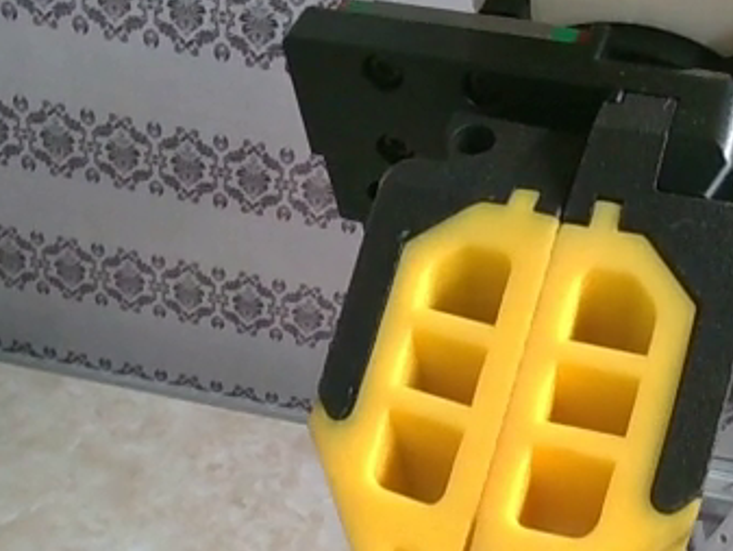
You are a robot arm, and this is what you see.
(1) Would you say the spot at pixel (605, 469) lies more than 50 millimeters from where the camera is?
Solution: yes
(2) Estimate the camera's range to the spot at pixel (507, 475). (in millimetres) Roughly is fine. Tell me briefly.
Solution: I'd estimate 104 millimeters.
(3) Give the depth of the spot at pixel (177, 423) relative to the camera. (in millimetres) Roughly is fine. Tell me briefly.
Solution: Around 802 millimeters.
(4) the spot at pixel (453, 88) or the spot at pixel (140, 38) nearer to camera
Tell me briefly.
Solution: That's the spot at pixel (453, 88).
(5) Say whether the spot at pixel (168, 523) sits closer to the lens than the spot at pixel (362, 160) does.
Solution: no
